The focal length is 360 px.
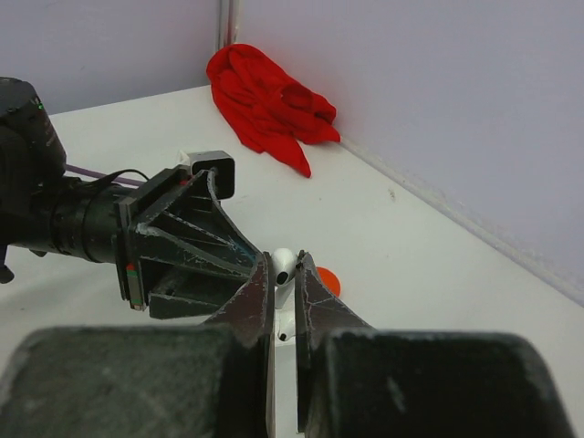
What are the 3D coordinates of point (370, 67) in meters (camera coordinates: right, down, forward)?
(0.123, -0.236, 0.550)

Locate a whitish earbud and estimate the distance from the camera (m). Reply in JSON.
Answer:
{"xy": [284, 264], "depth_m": 0.130}

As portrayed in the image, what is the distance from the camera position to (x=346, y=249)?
466 millimetres

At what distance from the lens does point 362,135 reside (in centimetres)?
61.2

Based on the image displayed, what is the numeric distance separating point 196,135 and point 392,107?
32.2 cm

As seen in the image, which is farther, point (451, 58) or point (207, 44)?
point (207, 44)

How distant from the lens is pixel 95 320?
33.7 centimetres

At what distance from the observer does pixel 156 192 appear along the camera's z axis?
23.6 centimetres

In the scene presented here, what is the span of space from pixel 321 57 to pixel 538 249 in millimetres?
446

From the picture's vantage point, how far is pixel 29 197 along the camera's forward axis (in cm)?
22.5

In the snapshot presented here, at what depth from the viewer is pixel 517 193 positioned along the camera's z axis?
46.9 centimetres

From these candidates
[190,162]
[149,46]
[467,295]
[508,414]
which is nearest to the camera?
[508,414]

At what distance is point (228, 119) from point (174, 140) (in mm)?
113

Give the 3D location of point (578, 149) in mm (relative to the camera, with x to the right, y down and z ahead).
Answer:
(327, -81, 403)

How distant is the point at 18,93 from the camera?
0.206 metres

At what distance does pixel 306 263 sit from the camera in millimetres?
132

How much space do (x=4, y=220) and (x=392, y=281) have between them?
0.384m

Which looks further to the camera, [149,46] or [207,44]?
[207,44]
